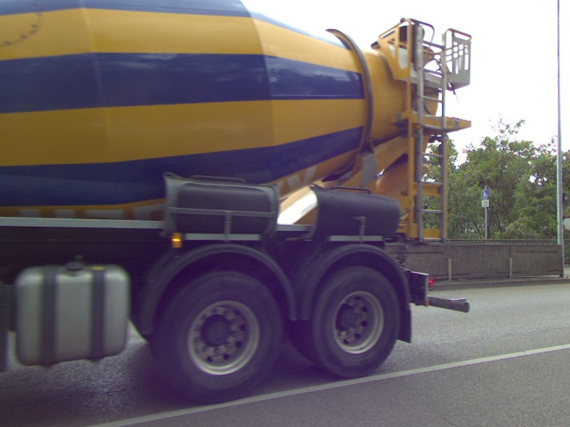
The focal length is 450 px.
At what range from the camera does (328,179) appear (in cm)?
462

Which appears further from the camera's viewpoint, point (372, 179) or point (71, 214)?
point (372, 179)

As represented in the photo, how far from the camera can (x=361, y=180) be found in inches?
222

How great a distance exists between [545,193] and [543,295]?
15.0 meters

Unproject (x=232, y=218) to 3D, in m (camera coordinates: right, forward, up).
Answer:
(-0.45, 4.11, -0.05)

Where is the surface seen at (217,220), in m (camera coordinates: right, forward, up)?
(-0.57, 4.02, -0.06)

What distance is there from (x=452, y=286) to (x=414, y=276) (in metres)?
0.92

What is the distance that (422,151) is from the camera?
18.2 feet

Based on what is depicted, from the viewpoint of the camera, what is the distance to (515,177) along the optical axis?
24461 mm

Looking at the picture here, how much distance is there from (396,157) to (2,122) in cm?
394

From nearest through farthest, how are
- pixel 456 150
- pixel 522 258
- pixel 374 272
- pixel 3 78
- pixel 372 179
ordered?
1. pixel 3 78
2. pixel 374 272
3. pixel 456 150
4. pixel 372 179
5. pixel 522 258

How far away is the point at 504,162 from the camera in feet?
79.6

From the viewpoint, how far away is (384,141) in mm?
5031

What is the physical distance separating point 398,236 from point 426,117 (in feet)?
5.54

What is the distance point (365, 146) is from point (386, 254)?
116cm

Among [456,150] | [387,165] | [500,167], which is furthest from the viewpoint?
[500,167]

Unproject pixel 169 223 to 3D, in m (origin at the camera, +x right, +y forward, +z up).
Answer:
(-0.95, 3.89, -0.08)

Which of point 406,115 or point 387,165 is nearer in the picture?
point 406,115

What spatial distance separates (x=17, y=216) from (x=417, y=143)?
13.6 feet

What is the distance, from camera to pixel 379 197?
474cm

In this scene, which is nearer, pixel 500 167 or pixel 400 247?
pixel 400 247

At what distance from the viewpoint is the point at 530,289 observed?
31.9ft

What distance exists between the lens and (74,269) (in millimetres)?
3443
